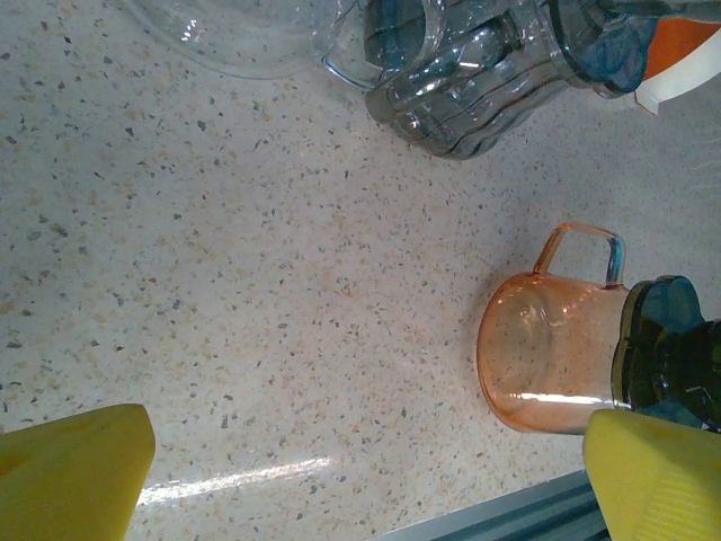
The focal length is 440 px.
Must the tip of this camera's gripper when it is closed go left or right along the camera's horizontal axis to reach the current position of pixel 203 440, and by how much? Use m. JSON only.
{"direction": "left", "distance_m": 0.066}

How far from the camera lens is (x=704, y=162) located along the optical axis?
0.53 metres

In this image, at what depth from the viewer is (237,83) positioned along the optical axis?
0.19 metres

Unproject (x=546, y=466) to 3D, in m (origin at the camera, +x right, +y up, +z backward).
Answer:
(0.137, -0.145, -0.320)

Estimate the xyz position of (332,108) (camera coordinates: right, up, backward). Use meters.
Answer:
(-0.014, 0.081, -0.219)

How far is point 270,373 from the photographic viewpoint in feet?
0.65

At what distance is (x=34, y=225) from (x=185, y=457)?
0.337 ft

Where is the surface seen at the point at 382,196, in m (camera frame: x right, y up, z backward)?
(0.012, 0.039, -0.236)

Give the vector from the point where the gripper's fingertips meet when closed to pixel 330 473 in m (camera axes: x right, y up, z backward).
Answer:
(-0.016, -0.066, -0.120)

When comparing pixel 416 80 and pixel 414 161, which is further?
pixel 414 161

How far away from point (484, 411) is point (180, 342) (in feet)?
0.64

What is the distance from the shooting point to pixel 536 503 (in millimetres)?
313

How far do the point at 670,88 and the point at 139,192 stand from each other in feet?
1.58

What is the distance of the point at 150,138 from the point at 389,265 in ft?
0.42

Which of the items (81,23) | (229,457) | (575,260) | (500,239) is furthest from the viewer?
(575,260)

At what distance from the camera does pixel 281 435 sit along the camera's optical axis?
0.20m

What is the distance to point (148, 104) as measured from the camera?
170 millimetres

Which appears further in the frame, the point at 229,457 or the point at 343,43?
the point at 343,43

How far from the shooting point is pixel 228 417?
0.18m

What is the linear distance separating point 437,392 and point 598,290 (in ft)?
0.35

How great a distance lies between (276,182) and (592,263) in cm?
28.7

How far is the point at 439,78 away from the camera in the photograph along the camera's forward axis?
0.18m

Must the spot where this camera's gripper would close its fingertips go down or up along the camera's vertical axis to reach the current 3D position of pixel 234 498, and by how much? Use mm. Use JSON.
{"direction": "down", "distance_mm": 64}

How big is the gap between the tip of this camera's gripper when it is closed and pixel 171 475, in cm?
11.9

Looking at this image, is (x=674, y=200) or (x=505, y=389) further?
(x=674, y=200)

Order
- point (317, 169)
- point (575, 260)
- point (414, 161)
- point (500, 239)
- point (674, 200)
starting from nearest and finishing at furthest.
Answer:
point (317, 169) < point (414, 161) < point (500, 239) < point (575, 260) < point (674, 200)

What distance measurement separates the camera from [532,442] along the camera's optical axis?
12.24 inches
